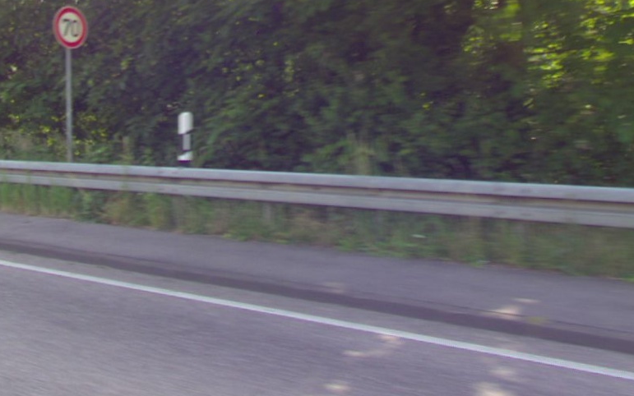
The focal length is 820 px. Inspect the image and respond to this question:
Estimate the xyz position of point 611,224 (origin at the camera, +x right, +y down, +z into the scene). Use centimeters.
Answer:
(234, 18, 728)

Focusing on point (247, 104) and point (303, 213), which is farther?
point (247, 104)

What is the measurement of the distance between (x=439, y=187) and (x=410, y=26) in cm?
285

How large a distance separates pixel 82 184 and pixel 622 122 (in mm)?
6165

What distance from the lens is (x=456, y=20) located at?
10191 mm

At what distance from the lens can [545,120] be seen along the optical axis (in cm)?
923

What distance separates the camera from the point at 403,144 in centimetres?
945

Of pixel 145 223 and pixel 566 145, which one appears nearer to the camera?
pixel 566 145

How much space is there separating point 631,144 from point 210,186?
14.0ft

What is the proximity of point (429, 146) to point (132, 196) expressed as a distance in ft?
11.6

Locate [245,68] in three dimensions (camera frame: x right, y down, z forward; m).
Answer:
(-1.00, -1.76, 11.43)

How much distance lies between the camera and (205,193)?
9.22m

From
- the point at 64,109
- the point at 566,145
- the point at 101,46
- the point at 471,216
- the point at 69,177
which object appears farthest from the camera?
the point at 64,109

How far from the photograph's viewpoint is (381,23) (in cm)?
913

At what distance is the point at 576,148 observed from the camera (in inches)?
350

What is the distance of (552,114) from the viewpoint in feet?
29.5

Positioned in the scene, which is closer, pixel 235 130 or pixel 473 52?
pixel 473 52

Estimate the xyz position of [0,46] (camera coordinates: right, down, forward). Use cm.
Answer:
(-567, -262, 1392)

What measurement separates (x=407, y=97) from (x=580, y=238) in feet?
8.41

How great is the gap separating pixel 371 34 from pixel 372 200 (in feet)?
7.99

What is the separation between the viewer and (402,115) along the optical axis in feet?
30.8

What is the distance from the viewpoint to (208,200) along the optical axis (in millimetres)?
9287

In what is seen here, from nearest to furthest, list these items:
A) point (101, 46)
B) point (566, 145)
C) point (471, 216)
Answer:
point (471, 216) < point (566, 145) < point (101, 46)
